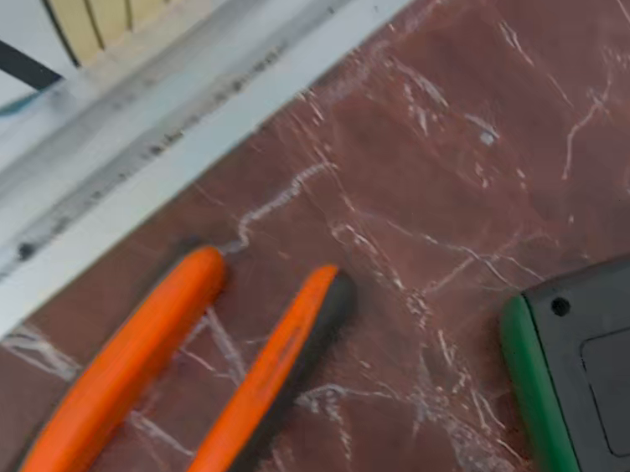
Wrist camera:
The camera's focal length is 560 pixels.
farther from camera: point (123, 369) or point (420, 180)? Point (420, 180).
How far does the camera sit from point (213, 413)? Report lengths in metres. 0.172 m.
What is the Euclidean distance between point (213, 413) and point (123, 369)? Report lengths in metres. 0.028 m.
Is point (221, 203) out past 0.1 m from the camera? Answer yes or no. Yes.
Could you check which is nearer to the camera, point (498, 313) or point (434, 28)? Point (498, 313).
